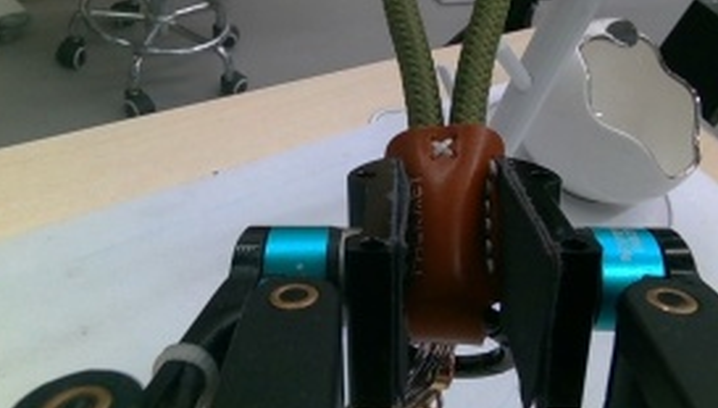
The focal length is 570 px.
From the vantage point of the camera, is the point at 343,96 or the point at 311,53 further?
the point at 311,53

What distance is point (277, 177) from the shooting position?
36.1 centimetres

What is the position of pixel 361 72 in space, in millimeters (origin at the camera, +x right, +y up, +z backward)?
(3, 115, -493)

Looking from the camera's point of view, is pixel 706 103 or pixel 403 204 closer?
pixel 403 204

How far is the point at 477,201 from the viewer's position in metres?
0.09

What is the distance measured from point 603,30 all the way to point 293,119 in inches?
8.89

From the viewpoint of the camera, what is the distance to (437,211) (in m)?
0.09

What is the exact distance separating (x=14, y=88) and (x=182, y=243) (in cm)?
111.2

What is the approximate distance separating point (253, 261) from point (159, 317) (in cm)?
21.6

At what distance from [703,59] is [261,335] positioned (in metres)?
2.16

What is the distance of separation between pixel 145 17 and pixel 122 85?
0.537ft

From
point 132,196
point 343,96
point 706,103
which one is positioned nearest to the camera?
point 132,196

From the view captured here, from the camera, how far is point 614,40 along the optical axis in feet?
1.22

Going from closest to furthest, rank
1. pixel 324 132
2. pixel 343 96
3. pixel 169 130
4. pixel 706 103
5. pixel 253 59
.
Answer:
1. pixel 169 130
2. pixel 324 132
3. pixel 343 96
4. pixel 253 59
5. pixel 706 103

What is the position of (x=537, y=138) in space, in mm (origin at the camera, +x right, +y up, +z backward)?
(120, 44, -374)

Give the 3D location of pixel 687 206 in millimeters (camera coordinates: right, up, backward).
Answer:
(274, -2, -458)

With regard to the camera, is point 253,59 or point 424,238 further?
point 253,59

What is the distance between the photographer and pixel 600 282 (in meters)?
0.07

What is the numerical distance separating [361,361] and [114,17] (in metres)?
1.39

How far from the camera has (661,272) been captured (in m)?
0.08

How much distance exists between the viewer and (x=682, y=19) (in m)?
1.82

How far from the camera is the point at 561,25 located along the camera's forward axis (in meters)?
0.23

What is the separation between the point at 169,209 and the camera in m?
0.33
